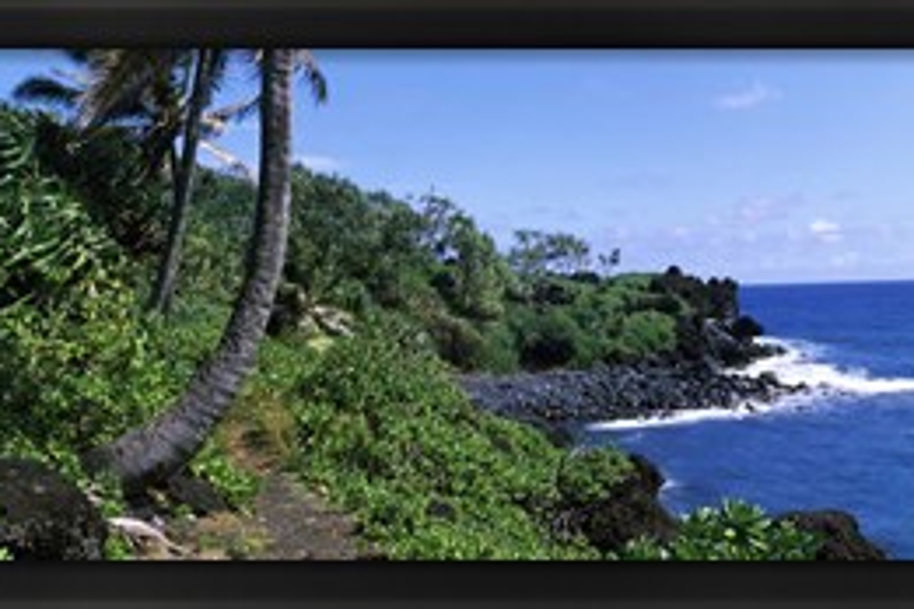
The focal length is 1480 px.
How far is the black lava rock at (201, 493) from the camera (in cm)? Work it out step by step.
Endpoints: (169, 477), (224, 510)
Actual size ~ 18.3 cm
Apparent size = sqrt((224 - 169)**2 + (510 - 477)**2) = 64 px
Depth = focal length * actual size / apparent size = 1480 * 18.3 / 64 = 423.2 cm
